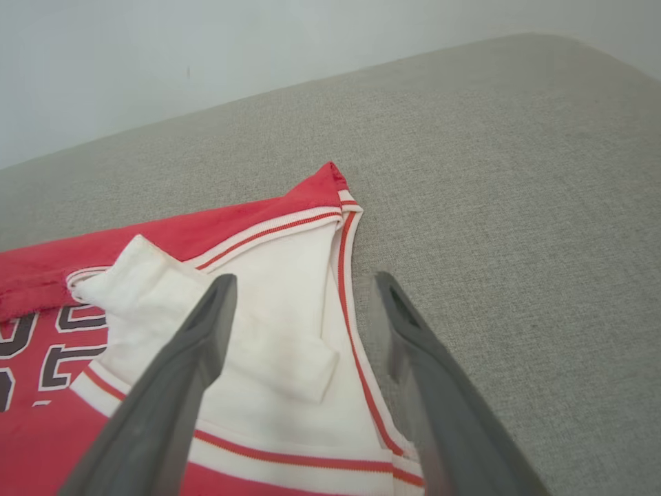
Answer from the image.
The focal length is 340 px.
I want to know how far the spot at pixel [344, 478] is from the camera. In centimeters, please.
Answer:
12.8 cm
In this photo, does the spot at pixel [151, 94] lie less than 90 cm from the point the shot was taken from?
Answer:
yes
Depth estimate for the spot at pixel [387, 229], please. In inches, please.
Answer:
8.2 in
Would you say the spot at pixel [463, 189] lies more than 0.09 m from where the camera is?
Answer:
yes
